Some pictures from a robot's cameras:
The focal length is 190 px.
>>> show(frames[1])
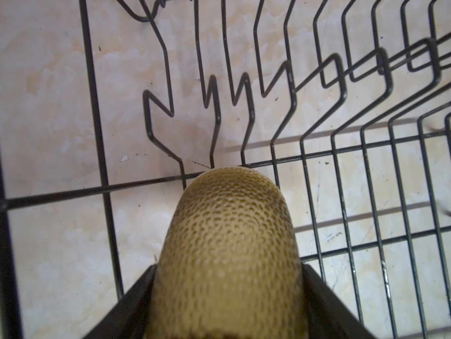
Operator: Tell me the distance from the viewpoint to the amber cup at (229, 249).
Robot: 6.6 cm
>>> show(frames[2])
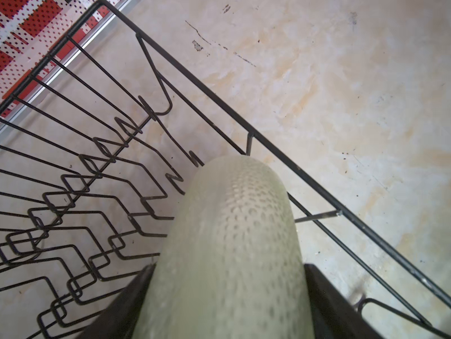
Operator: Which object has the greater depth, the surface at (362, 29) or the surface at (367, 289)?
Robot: The surface at (362, 29)
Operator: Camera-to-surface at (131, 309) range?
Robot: 7.0 cm
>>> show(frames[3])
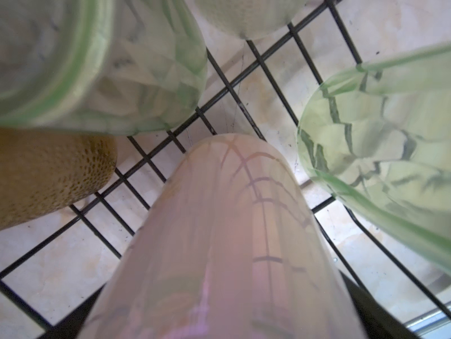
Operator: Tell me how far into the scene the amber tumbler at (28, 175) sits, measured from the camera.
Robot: 8.8 cm
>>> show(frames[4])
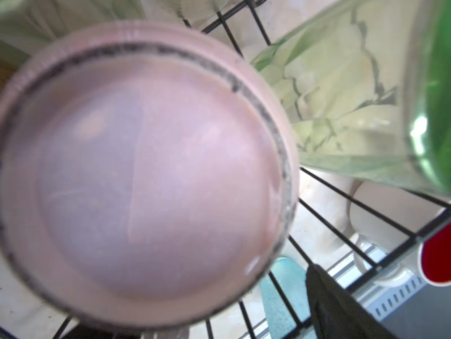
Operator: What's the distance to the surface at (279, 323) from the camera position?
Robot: 17.0 cm
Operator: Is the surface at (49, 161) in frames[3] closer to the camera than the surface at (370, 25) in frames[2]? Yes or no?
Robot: Yes
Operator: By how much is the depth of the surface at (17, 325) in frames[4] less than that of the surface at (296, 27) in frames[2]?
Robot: 8.7 cm
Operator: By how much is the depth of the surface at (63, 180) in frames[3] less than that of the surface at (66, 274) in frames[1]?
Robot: 8.1 cm
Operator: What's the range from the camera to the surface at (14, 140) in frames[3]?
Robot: 8.4 cm
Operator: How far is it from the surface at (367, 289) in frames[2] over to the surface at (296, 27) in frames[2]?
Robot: 33.7 cm
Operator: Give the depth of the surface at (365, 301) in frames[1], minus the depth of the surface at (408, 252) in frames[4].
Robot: 7.6 cm
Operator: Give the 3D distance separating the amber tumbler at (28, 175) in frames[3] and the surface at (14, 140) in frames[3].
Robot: 1.5 cm
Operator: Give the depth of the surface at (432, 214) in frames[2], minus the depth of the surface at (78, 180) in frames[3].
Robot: 10.0 cm
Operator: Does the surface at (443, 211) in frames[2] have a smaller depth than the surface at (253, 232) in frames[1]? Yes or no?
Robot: No
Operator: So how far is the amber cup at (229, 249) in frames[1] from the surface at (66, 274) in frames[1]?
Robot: 20.4 cm
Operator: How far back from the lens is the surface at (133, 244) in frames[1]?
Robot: 18.3 cm
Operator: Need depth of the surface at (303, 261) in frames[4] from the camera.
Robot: 23.5 cm
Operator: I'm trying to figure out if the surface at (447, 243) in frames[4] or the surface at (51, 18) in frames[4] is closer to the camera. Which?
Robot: The surface at (51, 18) in frames[4]
